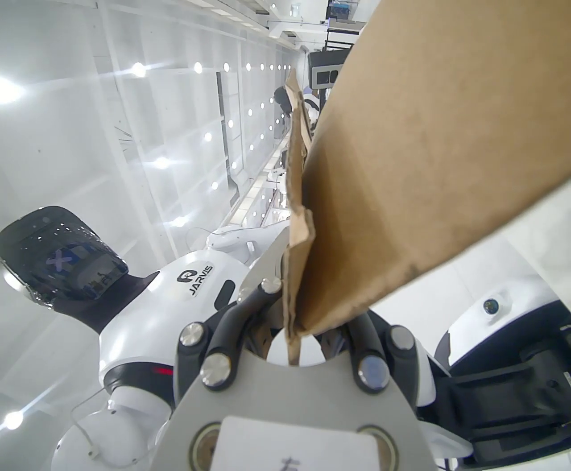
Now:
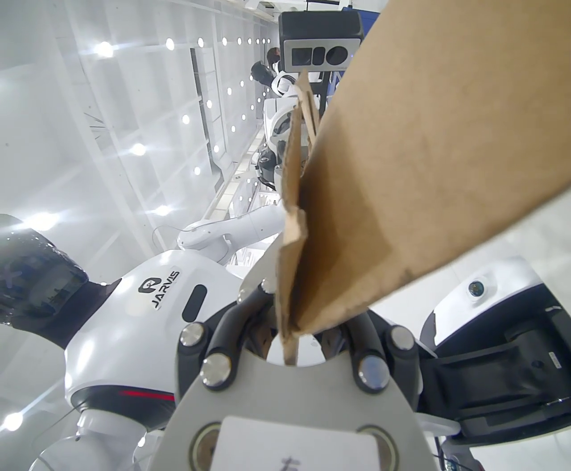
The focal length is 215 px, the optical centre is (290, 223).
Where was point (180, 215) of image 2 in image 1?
[195, 226]
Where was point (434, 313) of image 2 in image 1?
[448, 333]
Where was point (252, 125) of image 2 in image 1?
[269, 144]
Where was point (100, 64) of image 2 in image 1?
[132, 83]
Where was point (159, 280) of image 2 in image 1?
[195, 272]
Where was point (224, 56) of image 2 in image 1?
[247, 80]
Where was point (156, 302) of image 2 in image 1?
[193, 290]
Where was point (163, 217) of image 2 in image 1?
[179, 228]
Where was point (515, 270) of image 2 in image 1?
[530, 289]
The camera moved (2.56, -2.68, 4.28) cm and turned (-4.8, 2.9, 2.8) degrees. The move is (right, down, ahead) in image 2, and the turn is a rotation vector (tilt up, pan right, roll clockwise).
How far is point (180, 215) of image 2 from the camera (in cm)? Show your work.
Match in image 1: (195, 226)
Lens distortion: small
With the camera's turn undone = (195, 226) rotated by (4.8, -2.9, -2.8) degrees = (181, 213)
Shift in y = 213 - 215 = -2 px, too small to triangulate
Depth ≈ 474.7 cm
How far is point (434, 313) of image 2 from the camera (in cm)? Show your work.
Match in image 1: (448, 333)
Lens distortion: small
With the camera's turn undone = (448, 333) rotated by (4.8, -2.9, -2.8) degrees = (431, 301)
Shift in y = 301 - 313 = -12 px
Pixels from centre = 301 - 223 = 78 px
Depth = (focal length · move down - pixels from centre · move ahead) / shift = (215 · (-2.68) - 78 · 4.28) / (-12) = (-576.2 - 333.84) / (-12) = -910.04 / (-12) = 75.8 cm
